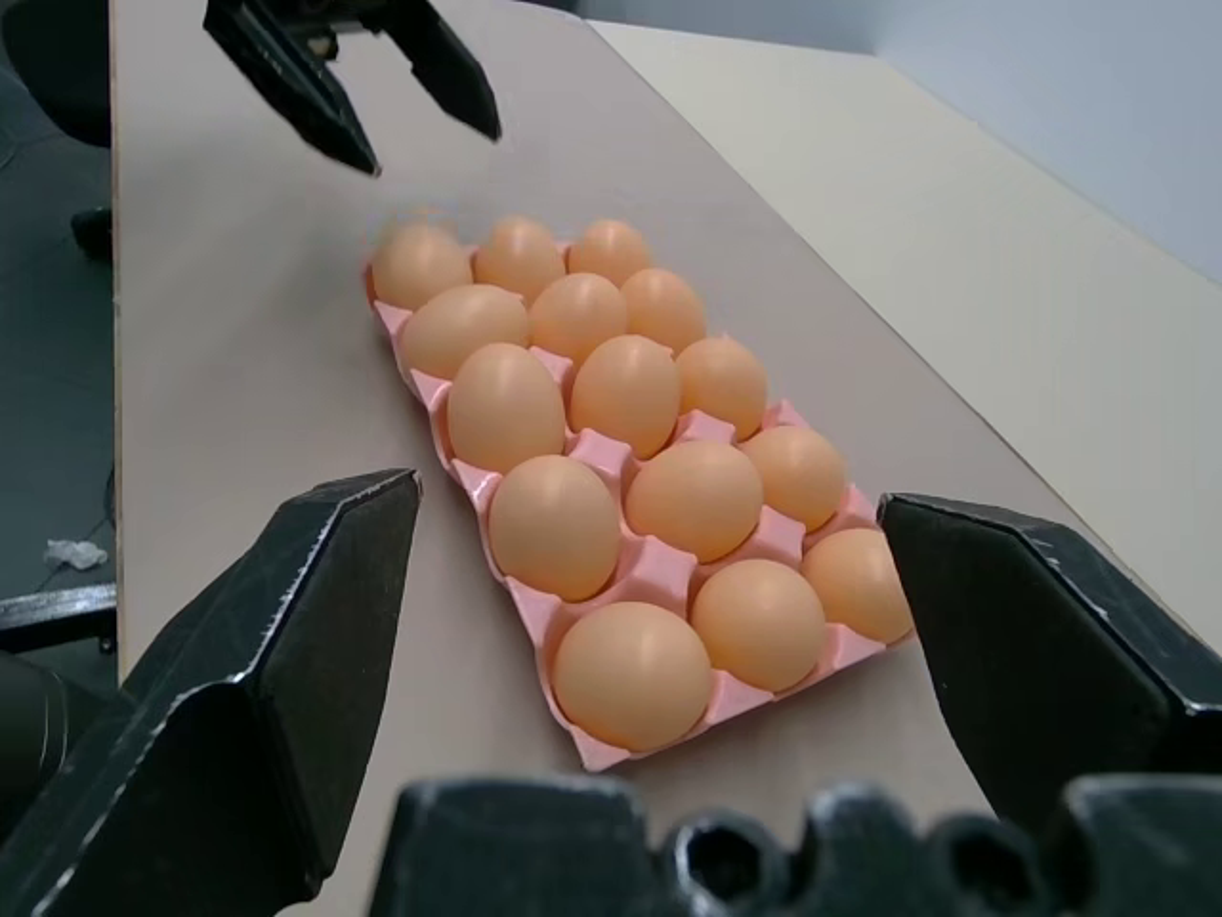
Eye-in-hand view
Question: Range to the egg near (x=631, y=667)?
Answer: The egg near (x=631, y=667) sits about 191 millimeters away.

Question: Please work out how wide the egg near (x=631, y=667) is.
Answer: The egg near (x=631, y=667): about 41 millimeters.

